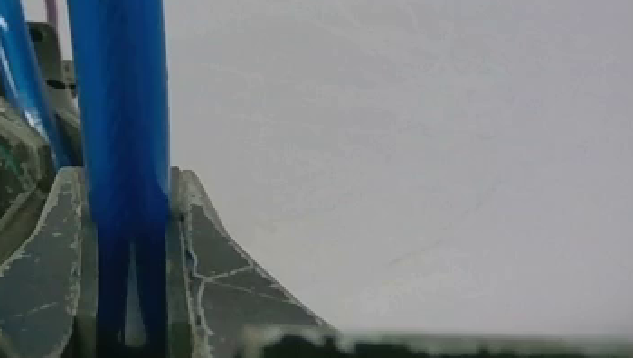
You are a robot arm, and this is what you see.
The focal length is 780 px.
(1) Estimate depth: pixel (601, 163).
A: 1474mm
B: 860mm
C: 502mm
D: 2527mm
Solution: B
(2) Find the distance between pixel (127, 207) and pixel (131, 49). Give it in millimeters.
Solution: 22mm
(3) Distance from pixel (152, 78) to pixel (391, 11)?
A: 353mm
B: 678mm
Solution: B
